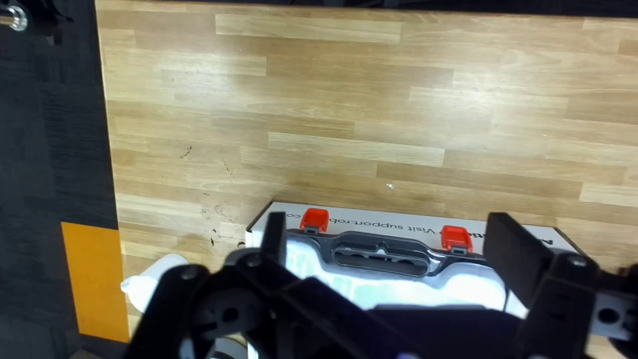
[request] So how far away from us is the white box near x=398, y=222 in this picture?
[reply] About 524 millimetres.
[request] how far away is the spot at pixel x=496, y=193 from the camera in this shot
[reply] 525 millimetres.
[request] What's nearer the camera in this picture, the spot at pixel x=293, y=147 or the spot at pixel x=111, y=233?
[reply] It looks like the spot at pixel x=293, y=147 is nearer.
[request] depth of the spot at pixel x=189, y=139 relative to the spot at pixel x=527, y=132, how much more
[reply] Just about 105 millimetres.
[request] I'd like the distance from the camera to the spot at pixel x=336, y=90.
[reply] 526 millimetres from the camera.
[request] Tell me the distance between the camera and the spot at pixel x=329, y=148.
[reply] Roughly 553 millimetres.
